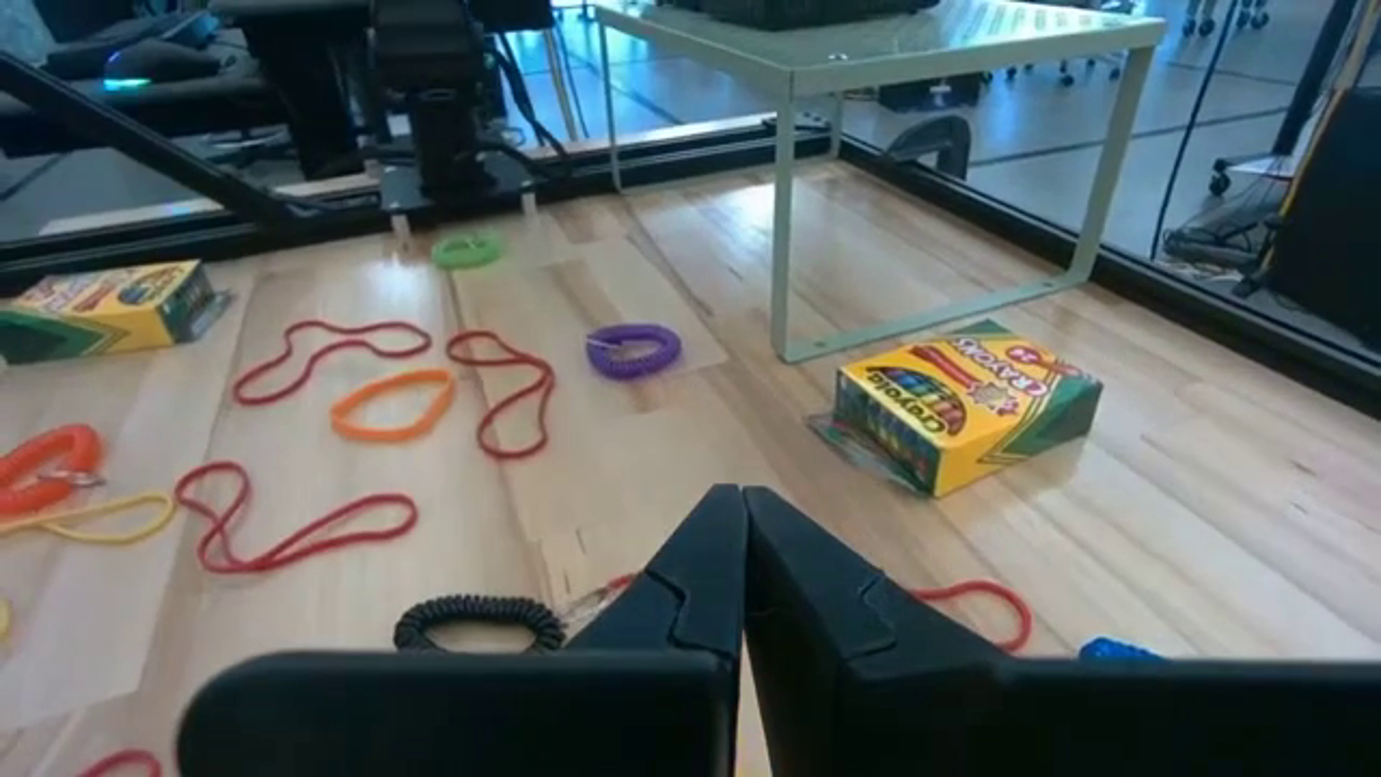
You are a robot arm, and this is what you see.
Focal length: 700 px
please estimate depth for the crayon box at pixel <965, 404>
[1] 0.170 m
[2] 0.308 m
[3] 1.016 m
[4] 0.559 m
[2] 0.308 m
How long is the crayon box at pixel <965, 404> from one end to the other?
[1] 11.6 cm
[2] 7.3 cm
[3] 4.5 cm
[1] 11.6 cm
